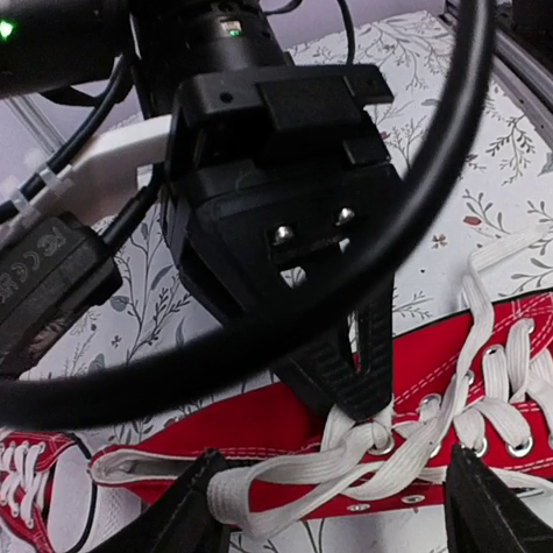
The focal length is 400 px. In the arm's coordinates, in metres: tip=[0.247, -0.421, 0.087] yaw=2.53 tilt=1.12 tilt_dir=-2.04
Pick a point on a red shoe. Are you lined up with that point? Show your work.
Red shoe: pixel (33, 489)
Spot straight below the gripper: (353, 476)
Gap right in the image ~ -0.196 m
Gap up in the image ~ -0.022 m
Image right, in the arm's axes = (cos(yaw), sin(yaw)) = (cos(2.53), sin(2.53)) = (-0.819, 0.574)
Image up, in the arm's axes = (-sin(yaw), cos(yaw)) = (-0.574, -0.819)
Move = gap right * image right + gap up * image up = -0.196 * (-0.819, 0.574) + (-0.022) * (-0.574, -0.819) = (0.173, -0.094) m
Target = tip + move = (0.247, -0.421) + (0.173, -0.094) = (0.420, -0.515) m
Length of the move = sqrt(0.173**2 + (-0.094)**2) = 0.197 m
Lined up (within 0.02 m)? 0.197 >= 0.02, so no
